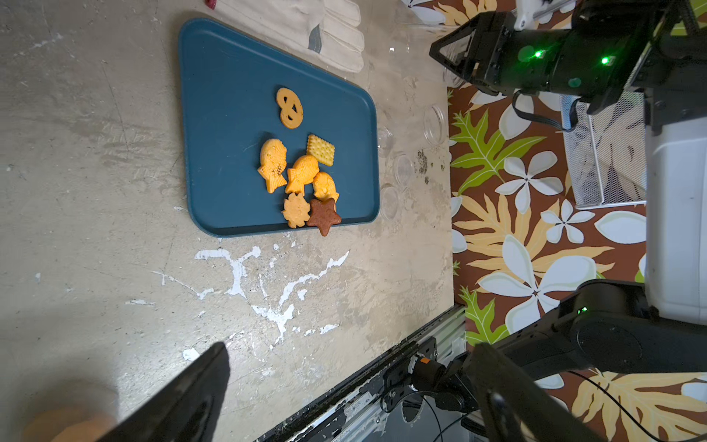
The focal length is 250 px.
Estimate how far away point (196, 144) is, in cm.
26.2
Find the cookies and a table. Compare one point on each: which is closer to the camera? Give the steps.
Cookies: at (302, 172), depth: about 33.7 cm
Table: at (96, 191), depth: about 21.2 cm
Depths: 21.2 < 33.7
Closer: table
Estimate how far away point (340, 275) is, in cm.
40.9
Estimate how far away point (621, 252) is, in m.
0.524
